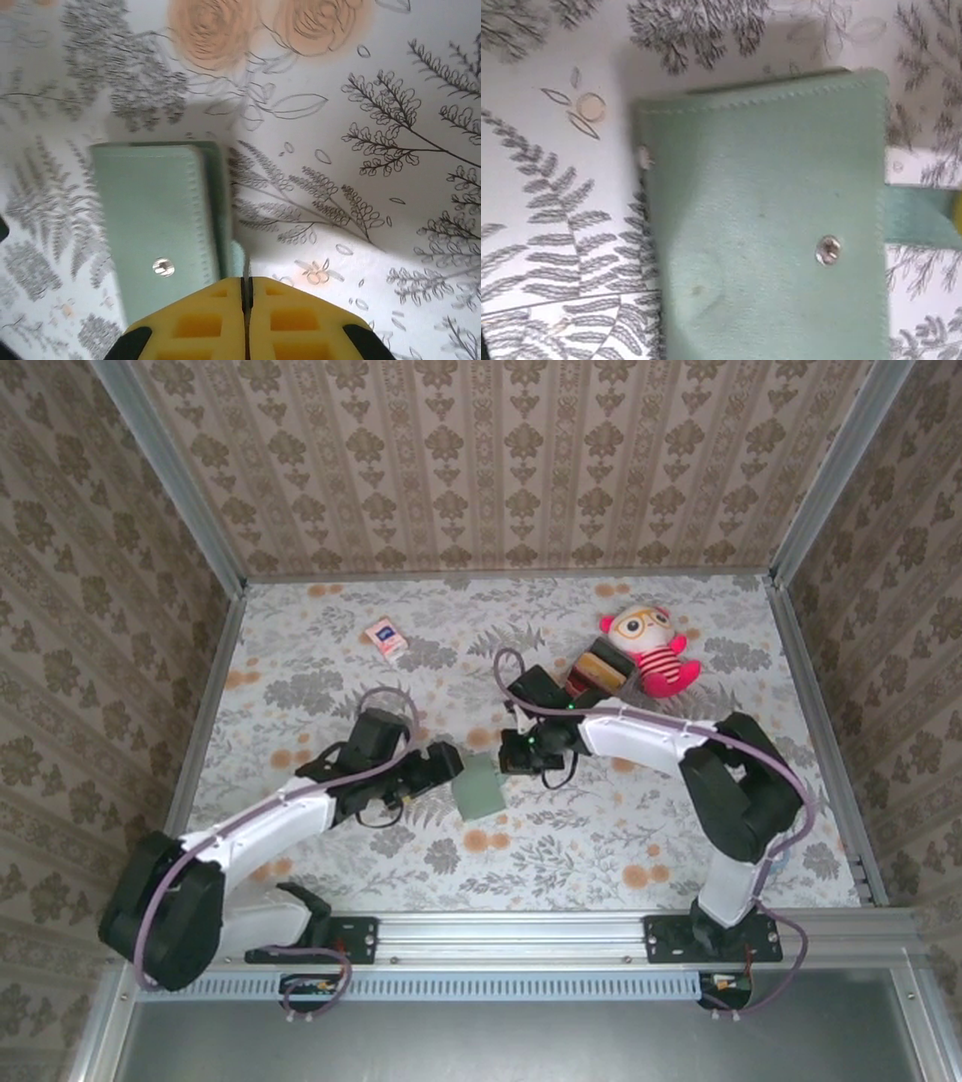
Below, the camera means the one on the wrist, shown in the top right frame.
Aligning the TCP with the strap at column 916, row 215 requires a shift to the right.
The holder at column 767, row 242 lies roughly 63 millimetres from the fingertips.
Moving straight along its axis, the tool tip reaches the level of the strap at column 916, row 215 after 85 millimetres.
